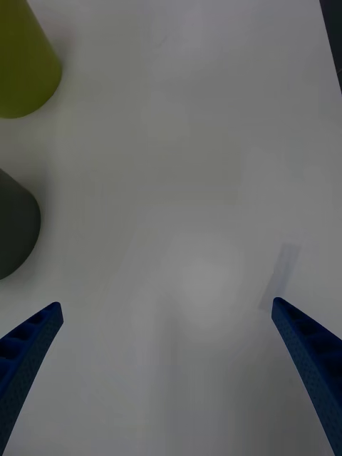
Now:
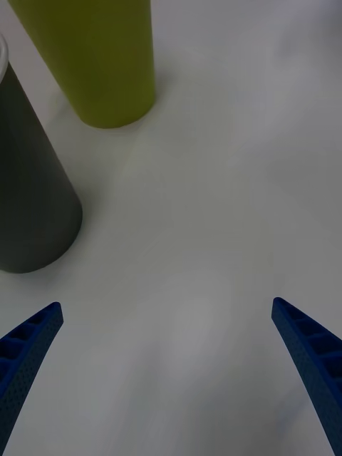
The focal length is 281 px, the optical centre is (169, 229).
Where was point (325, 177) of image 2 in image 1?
[237, 70]
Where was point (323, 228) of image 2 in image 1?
[250, 117]
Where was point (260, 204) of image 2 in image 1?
[188, 120]
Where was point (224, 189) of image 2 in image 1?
[151, 120]
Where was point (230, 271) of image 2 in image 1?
[183, 190]
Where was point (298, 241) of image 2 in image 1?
[233, 138]
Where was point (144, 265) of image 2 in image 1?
[107, 219]
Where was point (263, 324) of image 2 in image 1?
[227, 222]
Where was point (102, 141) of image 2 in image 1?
[20, 126]
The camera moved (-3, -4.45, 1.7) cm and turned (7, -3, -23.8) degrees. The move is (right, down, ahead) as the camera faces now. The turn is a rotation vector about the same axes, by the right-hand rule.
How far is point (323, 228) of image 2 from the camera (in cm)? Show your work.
Match in image 1: (250, 117)
Lens distortion: small
Without the rotation = (250, 117) rotated by (-7, 3, 23.8) degrees = (294, 196)
Shift in y = 196 - 228 = -32 px
Pixels from centre = 196 - 229 = -33 px
Depth = (focal length * move down - pixels from centre * move ahead) / shift = (281 * (-4.45) - (-33) * 1.7) / (-32) = (-1250.45 - (-56.1)) / (-32) = -1194.35 / (-32) = 37.3 cm
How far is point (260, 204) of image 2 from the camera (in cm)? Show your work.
Match in image 1: (188, 120)
Lens distortion: small
Without the rotation = (188, 120) rotated by (-7, 3, 23.8) degrees = (236, 175)
Shift in y = 175 - 204 = -29 px
Pixels from centre = 175 - 229 = -54 px
Depth = (focal length * move down - pixels from centre * move ahead) / shift = (281 * (-4.45) - (-54) * 1.7) / (-29) = (-1250.45 - (-91.8)) / (-29) = -1158.65 / (-29) = 40.0 cm
